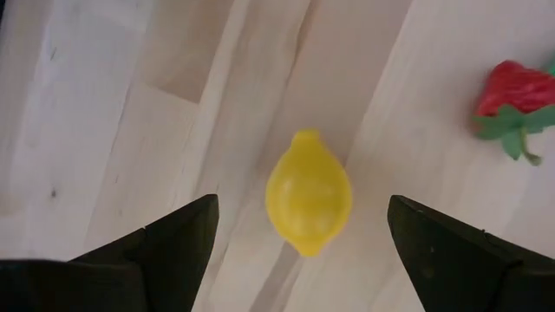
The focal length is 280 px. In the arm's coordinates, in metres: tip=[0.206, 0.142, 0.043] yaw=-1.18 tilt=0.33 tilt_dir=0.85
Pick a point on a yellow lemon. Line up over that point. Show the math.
Yellow lemon: pixel (309, 198)
Going straight down, the gripper lands at: (308, 200)
Gap right in the image ≈ 0.000 m
Gap up in the image ≈ 0.001 m
Image right, in the arm's axes = (cos(yaw), sin(yaw)) = (cos(-1.18), sin(-1.18)) = (0.381, -0.925)
Image up, in the arm's axes = (-sin(yaw), cos(yaw)) = (0.925, 0.381)
Move = gap right × image right + gap up × image up = 0.000 × (0.381, -0.925) + 0.001 × (0.925, 0.381) = (0.001, 0.000) m
Goal = tip + move = (0.206, 0.142) + (0.001, 0.000) = (0.207, 0.142) m
Distance to move = √(0.001² + 0.000²) = 0.001 m
Lined up to begin with (within 0.02 m)? 0.001 < 0.02, so yes
